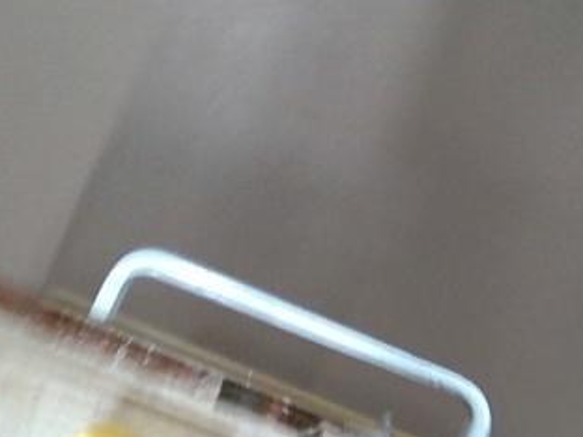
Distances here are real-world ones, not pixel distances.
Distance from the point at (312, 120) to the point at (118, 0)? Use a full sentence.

The direct distance between the point at (118, 0) and the point at (312, 120) works out to 13.8cm.

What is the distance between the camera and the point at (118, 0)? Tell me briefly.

The camera is separated from the point at (118, 0) by 45.5cm.

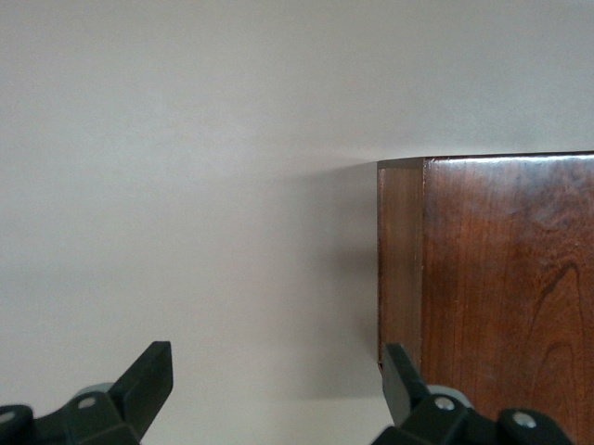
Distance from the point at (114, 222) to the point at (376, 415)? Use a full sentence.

The direct distance between the point at (376, 415) and the point at (114, 222) works out to 55.6cm.

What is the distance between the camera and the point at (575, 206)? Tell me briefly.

The camera is separated from the point at (575, 206) by 36.6cm.

